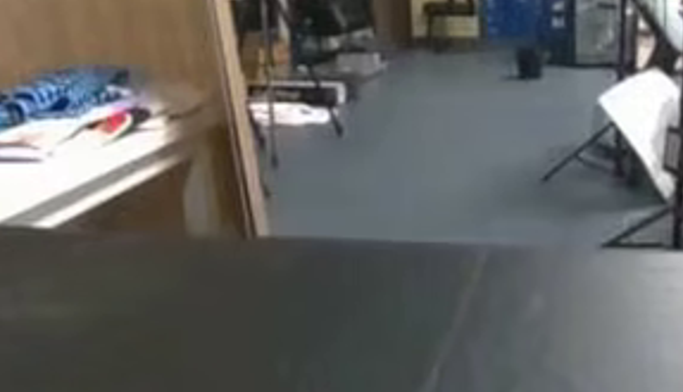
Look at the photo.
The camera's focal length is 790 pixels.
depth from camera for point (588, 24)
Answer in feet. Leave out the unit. 19.1
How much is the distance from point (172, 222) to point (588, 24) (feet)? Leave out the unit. 16.8
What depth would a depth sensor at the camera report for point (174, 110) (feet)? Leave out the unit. 4.2
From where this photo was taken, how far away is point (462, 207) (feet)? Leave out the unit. 10.3
